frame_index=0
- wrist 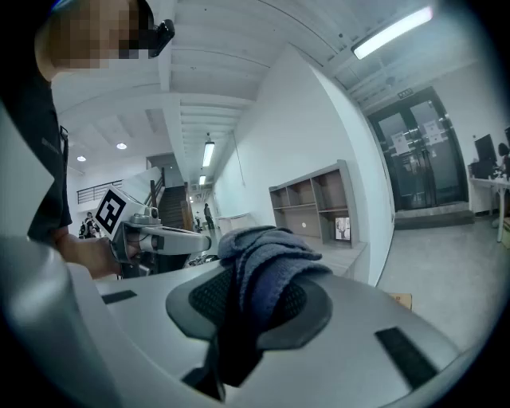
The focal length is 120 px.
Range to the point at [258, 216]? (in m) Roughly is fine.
2.1
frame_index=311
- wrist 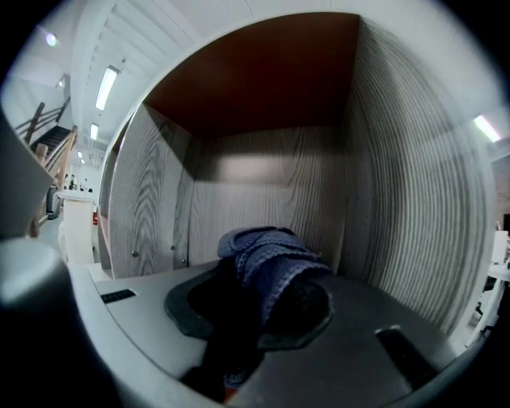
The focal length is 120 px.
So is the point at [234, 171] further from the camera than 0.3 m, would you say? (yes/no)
No.
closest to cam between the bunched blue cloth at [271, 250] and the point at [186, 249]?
bunched blue cloth at [271, 250]
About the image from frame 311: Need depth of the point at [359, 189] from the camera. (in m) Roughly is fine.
0.1
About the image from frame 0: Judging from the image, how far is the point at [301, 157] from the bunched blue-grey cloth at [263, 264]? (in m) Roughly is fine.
1.2
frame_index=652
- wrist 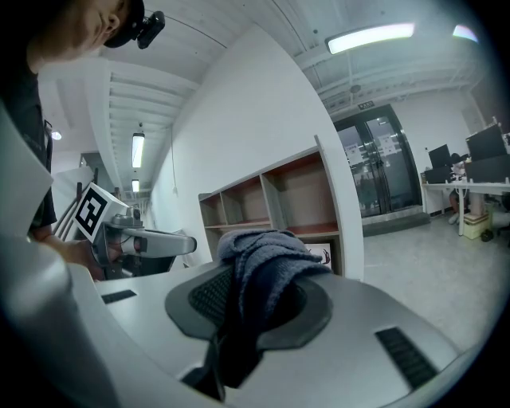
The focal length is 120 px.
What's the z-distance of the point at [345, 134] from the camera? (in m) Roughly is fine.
2.2
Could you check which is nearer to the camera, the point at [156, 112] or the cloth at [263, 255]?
cloth at [263, 255]
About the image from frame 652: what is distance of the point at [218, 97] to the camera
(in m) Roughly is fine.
0.9
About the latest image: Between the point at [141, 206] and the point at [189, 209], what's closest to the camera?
point at [189, 209]
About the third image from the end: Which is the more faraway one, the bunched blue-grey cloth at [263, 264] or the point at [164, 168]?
point at [164, 168]
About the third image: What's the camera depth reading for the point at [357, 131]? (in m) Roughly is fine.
2.0
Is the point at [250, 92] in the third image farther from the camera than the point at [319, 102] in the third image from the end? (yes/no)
No.
